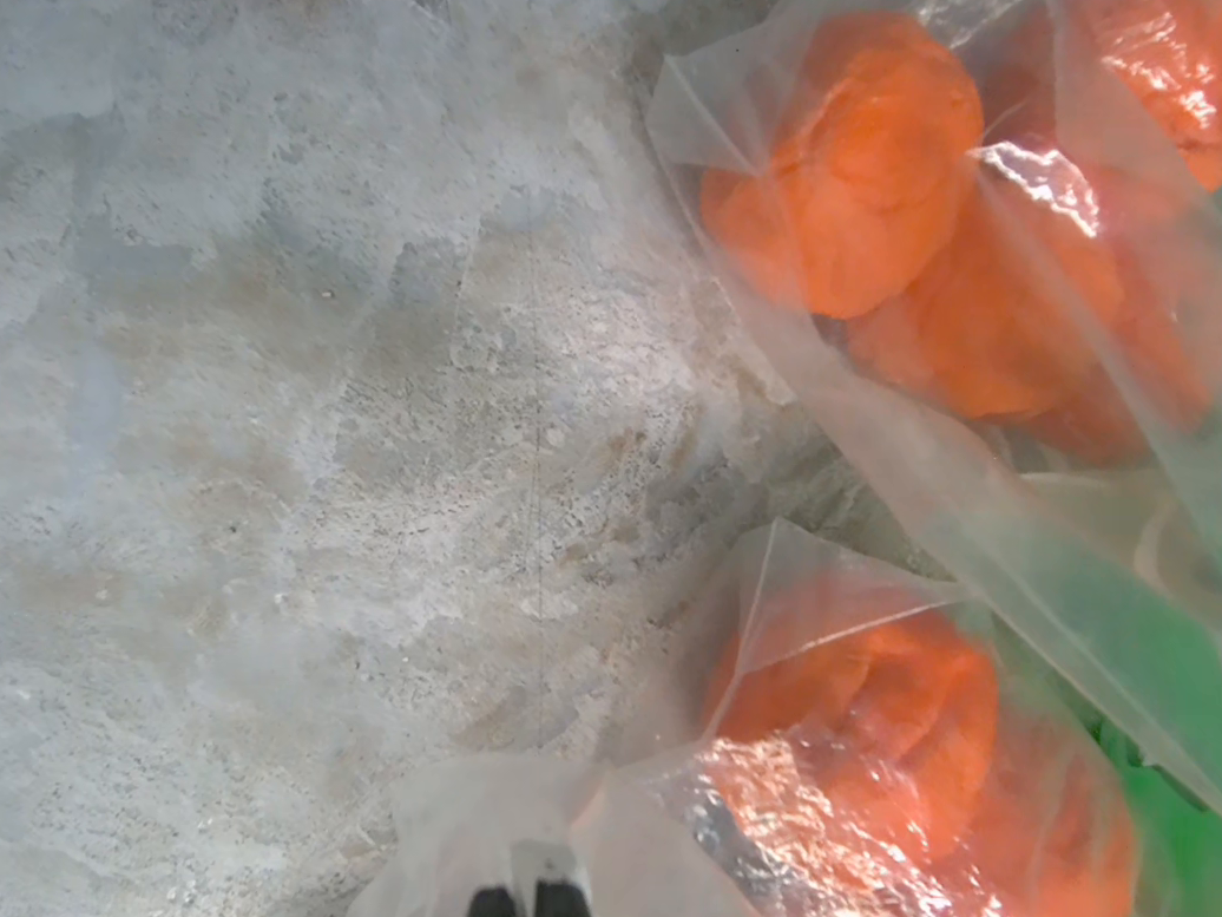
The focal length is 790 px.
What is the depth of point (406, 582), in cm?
20.7
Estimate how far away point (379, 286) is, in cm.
19.9
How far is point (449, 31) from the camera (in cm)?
20.1
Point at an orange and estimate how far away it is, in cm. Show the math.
Location: (829, 230)
Edges: (784, 115), (945, 239)
Span in the image = sqrt((945 - 784)**2 + (239 - 115)**2) = 203 px
Actual span ~ 4.9 cm
Depth = focal length * actual span / span in the image = 790 * 4.9 / 203 = 19.1 cm
